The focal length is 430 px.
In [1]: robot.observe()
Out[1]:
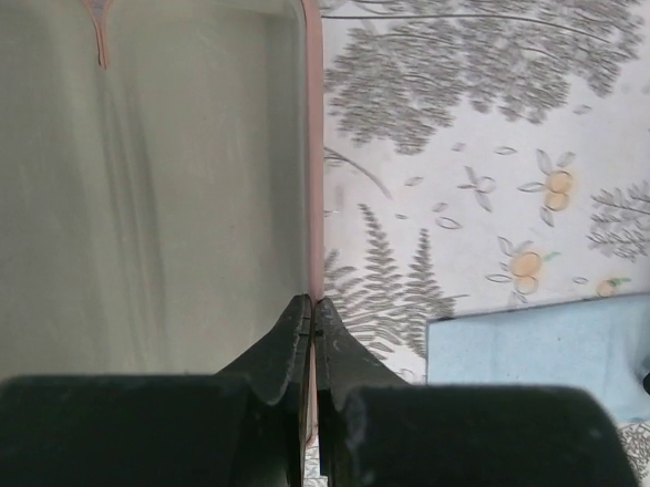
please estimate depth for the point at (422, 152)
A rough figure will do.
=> 168 mm.
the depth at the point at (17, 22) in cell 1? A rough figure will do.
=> 138 mm.
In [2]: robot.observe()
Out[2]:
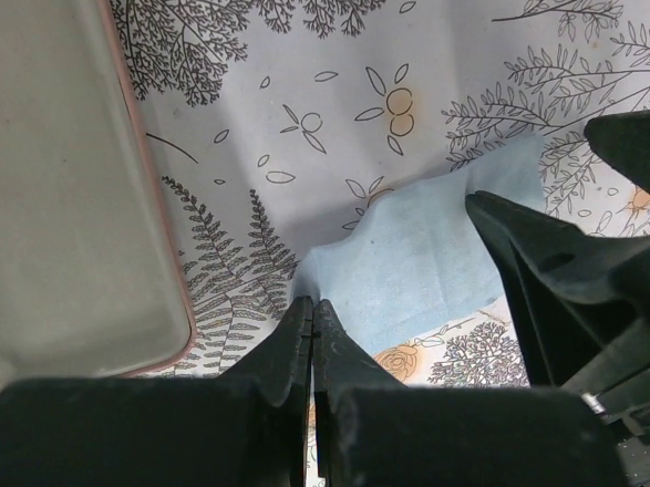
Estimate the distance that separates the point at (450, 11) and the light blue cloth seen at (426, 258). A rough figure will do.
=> 90 mm.
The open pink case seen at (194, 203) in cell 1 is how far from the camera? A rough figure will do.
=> 159 mm.
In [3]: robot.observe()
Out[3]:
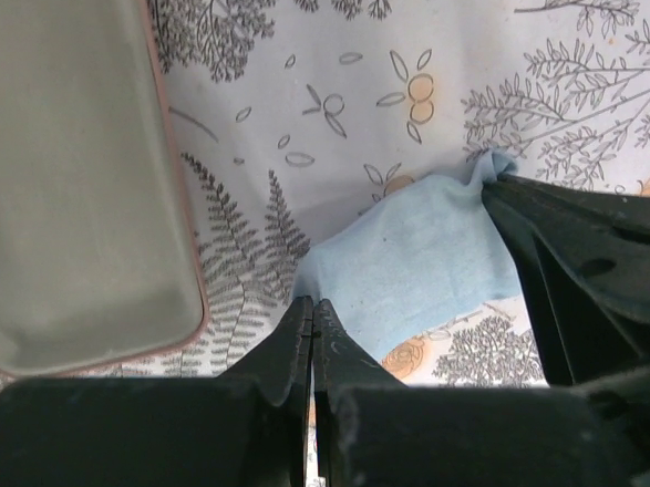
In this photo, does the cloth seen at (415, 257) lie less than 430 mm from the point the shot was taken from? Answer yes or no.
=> Yes.
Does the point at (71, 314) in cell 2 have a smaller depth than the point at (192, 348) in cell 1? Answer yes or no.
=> Yes.
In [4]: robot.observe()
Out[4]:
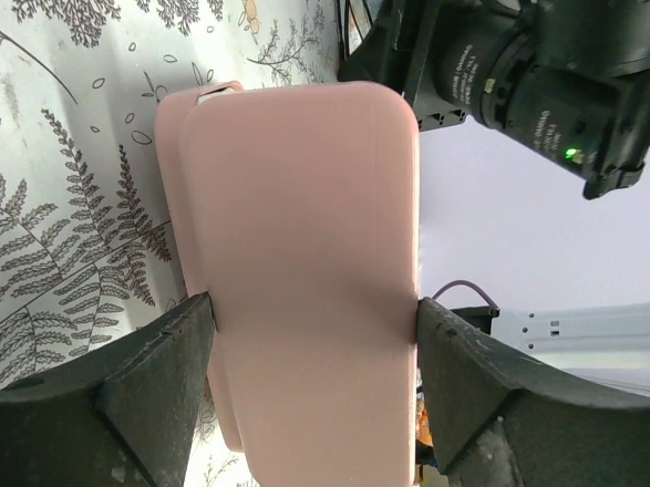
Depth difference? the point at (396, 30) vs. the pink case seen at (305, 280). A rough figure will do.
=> 117 mm.
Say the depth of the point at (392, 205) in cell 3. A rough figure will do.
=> 162 mm.
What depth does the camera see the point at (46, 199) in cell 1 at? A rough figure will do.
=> 156 mm.
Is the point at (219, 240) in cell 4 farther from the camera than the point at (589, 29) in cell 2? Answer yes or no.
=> No.
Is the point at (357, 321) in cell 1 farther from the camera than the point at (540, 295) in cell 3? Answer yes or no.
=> Yes.
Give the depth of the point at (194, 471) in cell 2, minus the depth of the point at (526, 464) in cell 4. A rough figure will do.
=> -40 mm.
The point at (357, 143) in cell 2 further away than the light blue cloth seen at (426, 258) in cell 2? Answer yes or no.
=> No.
